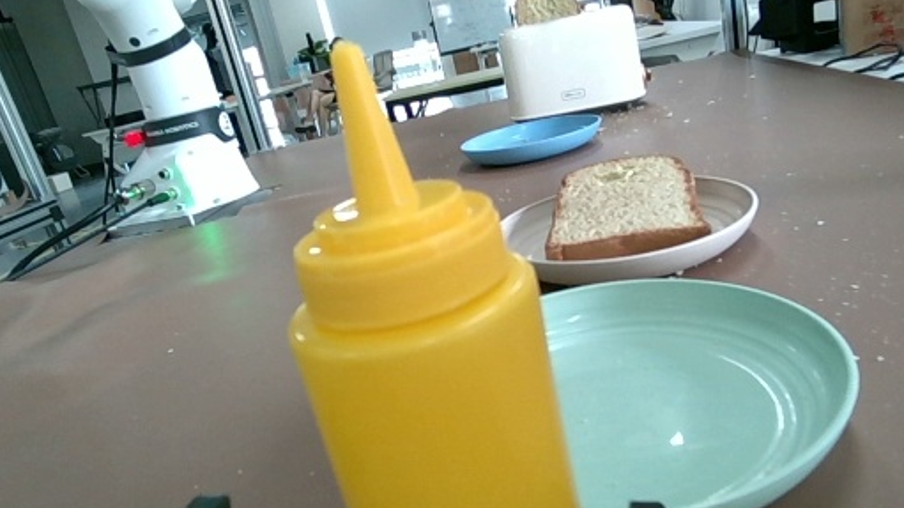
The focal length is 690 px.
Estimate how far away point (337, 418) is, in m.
0.118
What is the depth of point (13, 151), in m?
1.773
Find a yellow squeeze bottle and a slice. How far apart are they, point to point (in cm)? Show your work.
Yellow squeeze bottle: pixel (416, 333), depth ≈ 11.0 cm
Slice: pixel (625, 206), depth ≈ 51.9 cm
Difference in the image plane ≈ 13.2 cm
Depth difference = 51.9 − 11.0 = 40.9 cm
Total distance = √(difference in the image plane² + depth difference²) = √(13.2² + 40.9²) = 43.0 cm
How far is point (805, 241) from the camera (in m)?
0.460
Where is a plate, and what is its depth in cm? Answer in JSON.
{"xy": [708, 392], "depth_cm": 30.6}
